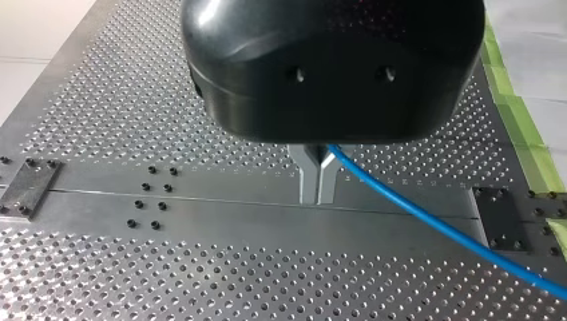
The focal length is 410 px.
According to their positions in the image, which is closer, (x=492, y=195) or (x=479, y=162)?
(x=492, y=195)

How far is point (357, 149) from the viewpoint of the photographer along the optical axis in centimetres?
61.3

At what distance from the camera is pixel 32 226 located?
1.678 ft

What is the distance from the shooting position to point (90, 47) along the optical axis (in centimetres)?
77.1

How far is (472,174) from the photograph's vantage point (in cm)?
58.4

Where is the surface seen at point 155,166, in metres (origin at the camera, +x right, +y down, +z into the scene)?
(-0.189, -0.009, 0.582)

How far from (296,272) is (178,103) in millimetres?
357

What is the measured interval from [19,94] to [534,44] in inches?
38.46

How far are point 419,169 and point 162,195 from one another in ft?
1.191

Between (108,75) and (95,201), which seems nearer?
(95,201)

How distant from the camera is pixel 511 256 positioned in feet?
1.628

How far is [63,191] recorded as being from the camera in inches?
21.60

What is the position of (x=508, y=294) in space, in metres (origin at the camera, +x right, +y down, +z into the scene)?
(0.255, 0.140, 0.470)

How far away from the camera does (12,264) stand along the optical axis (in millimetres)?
478

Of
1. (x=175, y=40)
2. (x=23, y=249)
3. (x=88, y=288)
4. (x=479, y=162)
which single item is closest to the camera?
(x=88, y=288)

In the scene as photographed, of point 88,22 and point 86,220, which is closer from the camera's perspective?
point 86,220

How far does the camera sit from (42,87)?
2.265 ft

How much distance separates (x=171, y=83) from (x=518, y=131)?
0.576 m

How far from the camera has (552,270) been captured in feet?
1.603

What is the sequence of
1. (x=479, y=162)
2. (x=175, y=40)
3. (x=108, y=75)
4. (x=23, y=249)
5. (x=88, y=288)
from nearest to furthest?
(x=88, y=288) < (x=23, y=249) < (x=479, y=162) < (x=108, y=75) < (x=175, y=40)

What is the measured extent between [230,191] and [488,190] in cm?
35.4

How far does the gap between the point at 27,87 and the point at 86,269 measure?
0.431 m

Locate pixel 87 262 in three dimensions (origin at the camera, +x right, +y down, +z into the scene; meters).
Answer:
(-0.236, 0.106, 0.481)
